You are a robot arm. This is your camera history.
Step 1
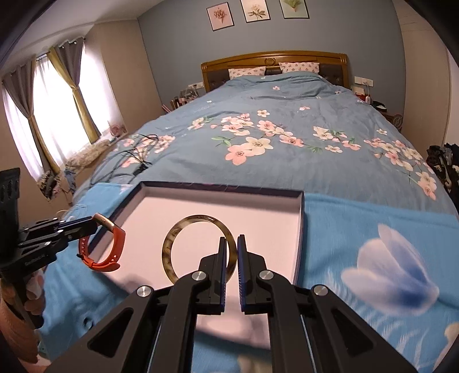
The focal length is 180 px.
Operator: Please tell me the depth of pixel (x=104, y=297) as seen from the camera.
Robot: 17 cm.
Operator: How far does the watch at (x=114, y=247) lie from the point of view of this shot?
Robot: 14 cm.
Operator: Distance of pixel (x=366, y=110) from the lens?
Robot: 72 cm.
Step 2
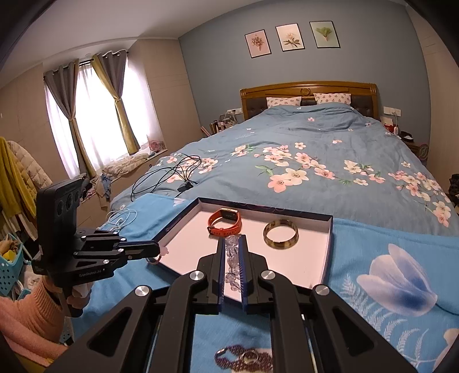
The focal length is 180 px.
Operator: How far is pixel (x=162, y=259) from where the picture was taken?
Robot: 30 cm.
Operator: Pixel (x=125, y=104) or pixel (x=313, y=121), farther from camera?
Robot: Pixel (x=125, y=104).
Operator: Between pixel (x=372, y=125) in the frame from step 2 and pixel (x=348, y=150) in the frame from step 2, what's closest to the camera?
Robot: Pixel (x=348, y=150) in the frame from step 2.
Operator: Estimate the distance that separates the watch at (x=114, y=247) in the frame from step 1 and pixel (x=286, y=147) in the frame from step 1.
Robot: 49 cm.
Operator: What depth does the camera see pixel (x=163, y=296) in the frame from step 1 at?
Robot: 6 cm.
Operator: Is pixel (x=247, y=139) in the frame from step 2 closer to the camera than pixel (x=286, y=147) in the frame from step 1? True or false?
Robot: False.
